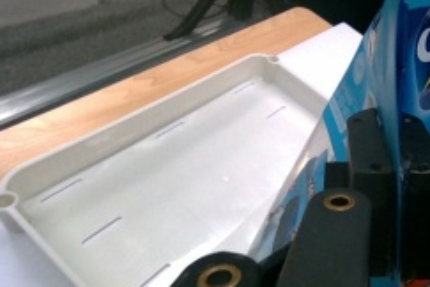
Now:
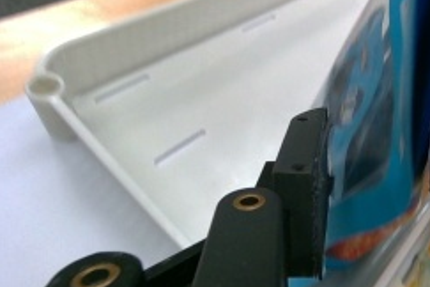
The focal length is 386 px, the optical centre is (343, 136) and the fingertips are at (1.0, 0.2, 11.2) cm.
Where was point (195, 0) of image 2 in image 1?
[125, 120]
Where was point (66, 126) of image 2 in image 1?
[17, 226]
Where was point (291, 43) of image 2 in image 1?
[193, 142]
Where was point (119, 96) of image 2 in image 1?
[58, 195]
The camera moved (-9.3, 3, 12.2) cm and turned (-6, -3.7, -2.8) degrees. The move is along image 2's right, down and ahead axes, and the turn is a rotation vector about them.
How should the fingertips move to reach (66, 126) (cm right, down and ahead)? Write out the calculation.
In image 1: (17, 226)
Lens distortion: small
With the camera's turn undone = (17, 226) rotated by (6, 3.7, 2.8) degrees = (59, 167)
Shift in y = 167 - 126 = 41 px
Pixels from centre = 167 - 136 = 31 px
Depth = (focal length * move down - pixels from centre * move ahead) / shift = (386 * 3 - 31 * 12.2) / 41 = (1158 - 378.2) / 41 = 779.8 / 41 = 19.0 cm
Right of the camera ~ -13.8 cm
Down from the camera ~ -0.5 cm
Offset = (right, down, depth) - fingertips = (-13.8, -0.5, 19.0) - (1.0, 0.2, 11.2) = (-14.8, -0.7, 7.8) cm
Is that point where the fingertips would close? no
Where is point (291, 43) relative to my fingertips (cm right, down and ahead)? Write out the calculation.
In image 1: (193, 142)
Lens distortion: small
With the camera's turn undone = (193, 142) rotated by (6, 3.7, 2.8) degrees = (221, 95)
Shift in x = 221 - 291 = -70 px
Pixels from centre = 221 - 343 = -122 px
Depth = (focal length * move right - pixels from centre * move ahead) / shift = (386 * (-9.3) - (-122) * 12.2) / (-70) = (-3589.8 - (-1488.4)) / (-70) = -2101.4 / (-70) = 30.0 cm
Right of the camera = (x - centre x) * depth / focal length = (291 - 343) * 30.0 / 386 = -4.0 cm
Down from the camera = (y - centre y) * depth / focal length = (43 - 136) * 30.0 / 386 = -7.2 cm
Offset = (right, down, depth) - fingertips = (-4.0, -7.2, 30.0) - (1.0, 0.2, 11.2) = (-5.0, -7.4, 18.8) cm
Is that point where the fingertips would close? no
